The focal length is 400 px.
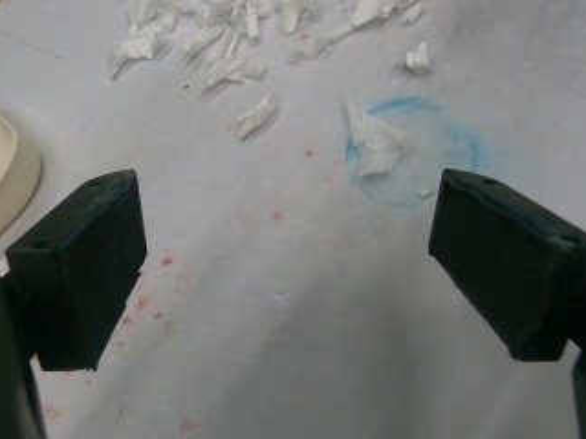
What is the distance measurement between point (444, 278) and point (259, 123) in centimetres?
9.9

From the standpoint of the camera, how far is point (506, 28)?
16.3 cm

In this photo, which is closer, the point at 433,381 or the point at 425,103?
the point at 433,381

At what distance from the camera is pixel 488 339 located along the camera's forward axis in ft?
0.366

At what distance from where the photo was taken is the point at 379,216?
138 millimetres

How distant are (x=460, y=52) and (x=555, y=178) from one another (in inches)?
2.60

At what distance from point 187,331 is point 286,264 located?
4.1cm

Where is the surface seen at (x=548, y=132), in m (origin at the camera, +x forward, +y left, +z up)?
(0.137, -0.085, 0.029)

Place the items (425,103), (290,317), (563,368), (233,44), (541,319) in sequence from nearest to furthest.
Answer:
1. (541,319)
2. (563,368)
3. (290,317)
4. (425,103)
5. (233,44)

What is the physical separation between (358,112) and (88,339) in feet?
0.419

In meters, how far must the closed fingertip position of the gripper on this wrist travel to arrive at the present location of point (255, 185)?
0.052

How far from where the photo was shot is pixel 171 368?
13.0cm

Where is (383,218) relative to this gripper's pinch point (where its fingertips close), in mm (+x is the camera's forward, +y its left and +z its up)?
(29, -33, -4)

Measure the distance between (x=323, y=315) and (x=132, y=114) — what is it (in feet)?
0.483

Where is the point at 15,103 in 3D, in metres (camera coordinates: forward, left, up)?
(0.242, 0.177, 0.074)

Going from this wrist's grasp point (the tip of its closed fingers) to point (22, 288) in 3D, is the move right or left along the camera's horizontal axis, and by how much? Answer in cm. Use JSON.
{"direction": "left", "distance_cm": 4.6}

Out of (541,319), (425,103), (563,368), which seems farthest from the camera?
(425,103)

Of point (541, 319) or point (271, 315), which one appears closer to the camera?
point (541, 319)

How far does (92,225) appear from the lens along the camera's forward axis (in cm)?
7.8

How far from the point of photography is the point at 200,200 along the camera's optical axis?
6.38 inches

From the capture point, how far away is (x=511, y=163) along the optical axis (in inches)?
5.30

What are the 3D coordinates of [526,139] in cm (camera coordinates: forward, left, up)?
(13.7, -7.8, 2.7)

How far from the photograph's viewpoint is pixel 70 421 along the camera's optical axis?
0.425ft

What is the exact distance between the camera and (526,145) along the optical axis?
13.6cm

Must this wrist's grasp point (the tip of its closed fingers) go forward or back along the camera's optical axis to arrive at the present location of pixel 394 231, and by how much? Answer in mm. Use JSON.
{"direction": "forward", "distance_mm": 26}

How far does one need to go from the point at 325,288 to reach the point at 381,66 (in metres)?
0.100
